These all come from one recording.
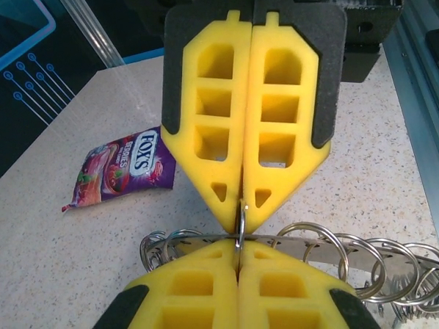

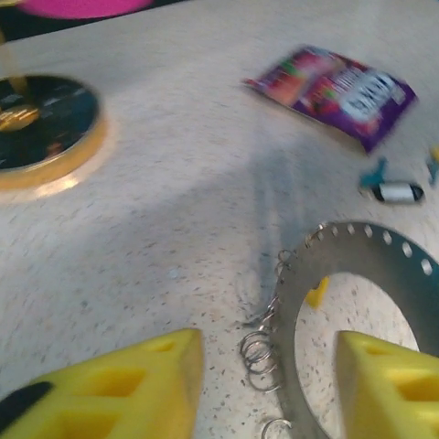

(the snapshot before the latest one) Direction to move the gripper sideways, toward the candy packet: left.
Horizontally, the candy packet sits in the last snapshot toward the right.
